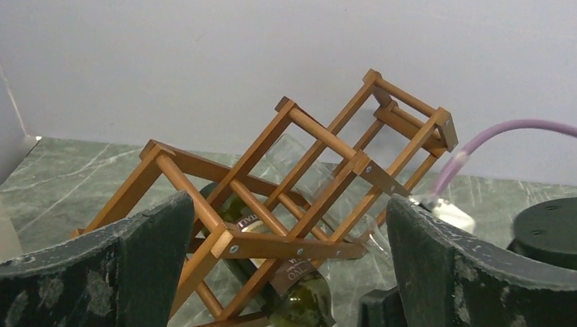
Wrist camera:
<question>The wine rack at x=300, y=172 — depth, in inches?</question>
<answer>18.9</answer>
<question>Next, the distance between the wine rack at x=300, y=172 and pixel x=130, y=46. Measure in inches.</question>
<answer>13.2</answer>
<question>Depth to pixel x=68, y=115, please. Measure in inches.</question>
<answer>24.7</answer>
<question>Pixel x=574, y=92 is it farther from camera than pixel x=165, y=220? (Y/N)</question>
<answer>Y</answer>
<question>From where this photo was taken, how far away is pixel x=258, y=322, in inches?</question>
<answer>14.9</answer>
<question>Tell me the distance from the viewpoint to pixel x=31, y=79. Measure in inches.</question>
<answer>23.1</answer>
